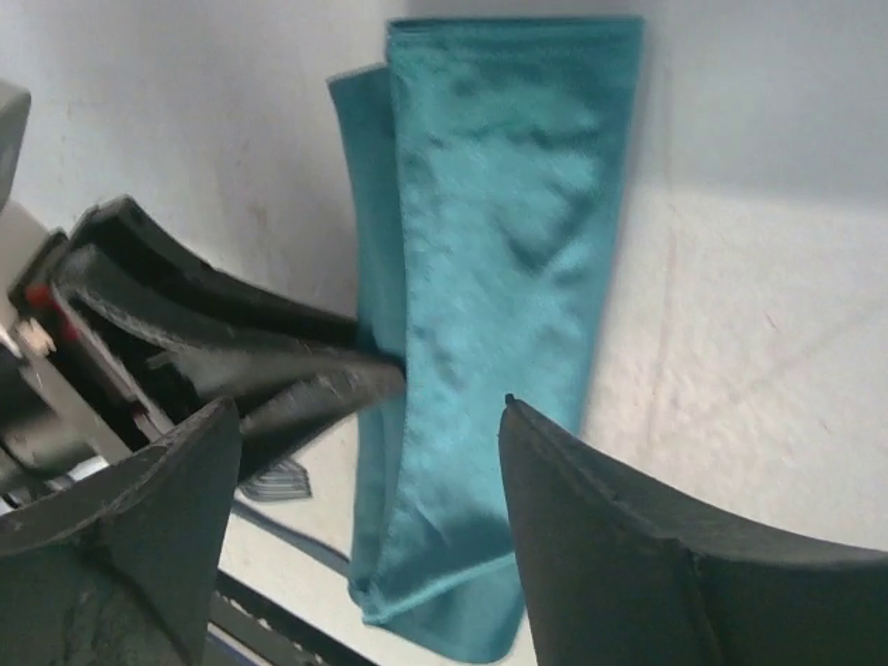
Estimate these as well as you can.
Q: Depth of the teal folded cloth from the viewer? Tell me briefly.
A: Depth: 18.2 cm.
